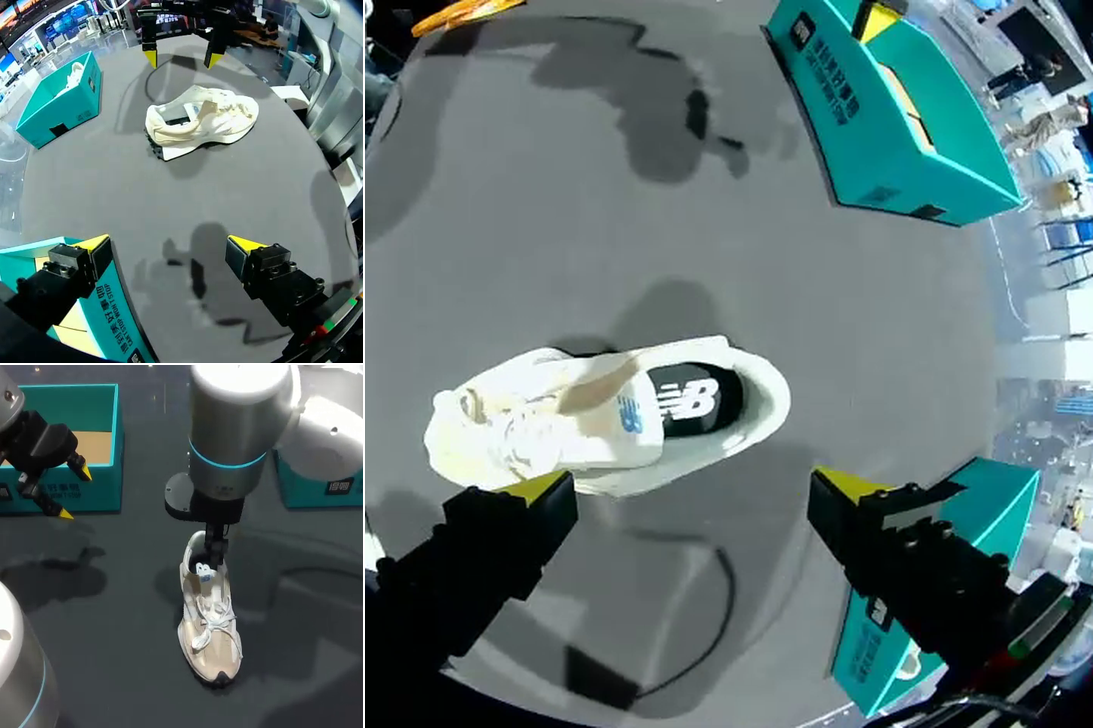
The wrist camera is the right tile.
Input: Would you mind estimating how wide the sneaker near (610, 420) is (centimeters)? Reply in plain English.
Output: From the image, the width of the sneaker near (610, 420) is estimated at 9.2 centimetres.
